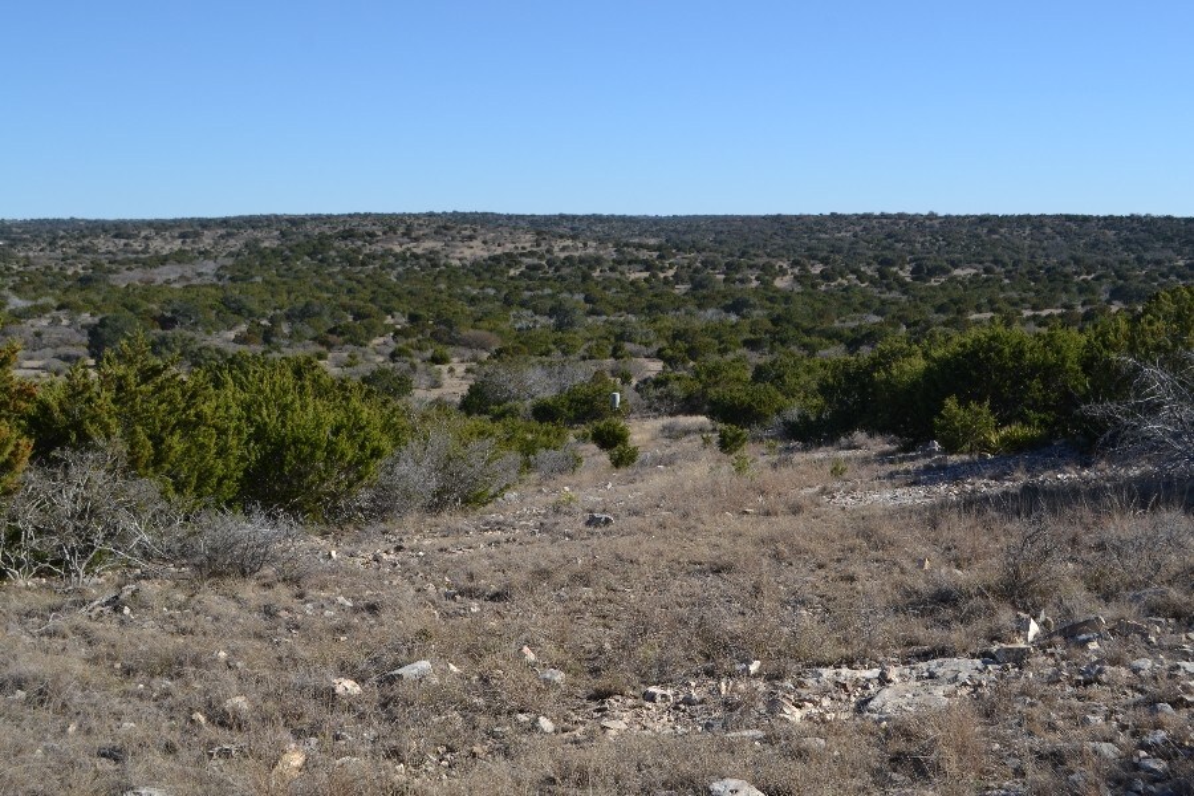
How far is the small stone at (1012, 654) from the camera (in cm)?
560.2
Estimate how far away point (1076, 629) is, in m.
5.86
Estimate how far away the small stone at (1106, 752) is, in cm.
427.0
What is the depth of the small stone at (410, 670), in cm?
579.3
